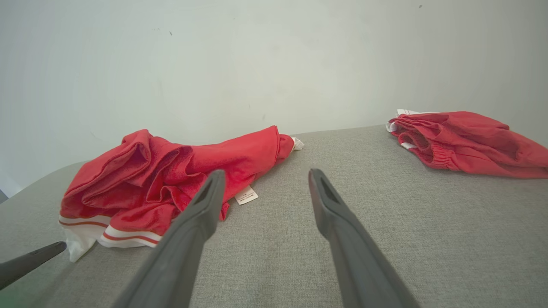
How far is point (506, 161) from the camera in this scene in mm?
227

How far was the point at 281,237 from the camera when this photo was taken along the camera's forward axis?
0.209m

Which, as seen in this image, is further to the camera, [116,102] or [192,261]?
[116,102]

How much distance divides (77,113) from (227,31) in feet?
1.833

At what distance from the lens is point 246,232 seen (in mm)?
221

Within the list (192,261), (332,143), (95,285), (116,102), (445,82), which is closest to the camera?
(192,261)

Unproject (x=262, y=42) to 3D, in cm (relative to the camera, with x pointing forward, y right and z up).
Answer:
(49.6, -3.1, 30.6)

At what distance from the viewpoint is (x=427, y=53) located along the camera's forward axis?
1.537 ft

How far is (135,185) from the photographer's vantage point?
217 mm

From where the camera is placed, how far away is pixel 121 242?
0.209m

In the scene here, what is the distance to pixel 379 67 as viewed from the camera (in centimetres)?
49.6

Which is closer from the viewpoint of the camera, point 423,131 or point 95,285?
point 95,285

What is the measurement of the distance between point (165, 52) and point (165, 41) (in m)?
0.026

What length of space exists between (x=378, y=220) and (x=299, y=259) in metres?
0.089

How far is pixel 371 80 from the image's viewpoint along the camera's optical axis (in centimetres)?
51.2

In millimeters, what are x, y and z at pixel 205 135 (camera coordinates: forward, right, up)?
(632, -212, 107)

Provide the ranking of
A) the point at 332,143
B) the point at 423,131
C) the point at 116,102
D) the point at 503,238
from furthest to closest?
the point at 116,102
the point at 332,143
the point at 423,131
the point at 503,238

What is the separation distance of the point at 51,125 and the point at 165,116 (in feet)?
1.431

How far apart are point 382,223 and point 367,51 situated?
17.58 inches

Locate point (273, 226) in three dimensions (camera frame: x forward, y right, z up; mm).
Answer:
(221, -2, -59)

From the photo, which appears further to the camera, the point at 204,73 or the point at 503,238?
the point at 204,73

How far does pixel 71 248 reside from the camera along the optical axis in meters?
0.227

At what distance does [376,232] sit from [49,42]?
0.912m
